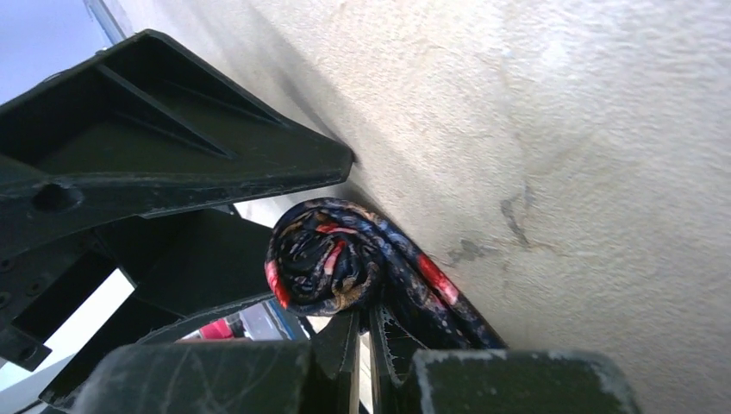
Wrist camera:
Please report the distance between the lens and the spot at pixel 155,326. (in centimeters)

About 15.3 cm from the camera.

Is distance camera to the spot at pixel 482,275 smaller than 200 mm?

Yes

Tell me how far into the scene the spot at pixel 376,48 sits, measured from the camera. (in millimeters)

94 mm.

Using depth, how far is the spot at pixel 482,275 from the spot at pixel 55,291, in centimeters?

It's about 16.1 cm.

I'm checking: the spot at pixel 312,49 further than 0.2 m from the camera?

No

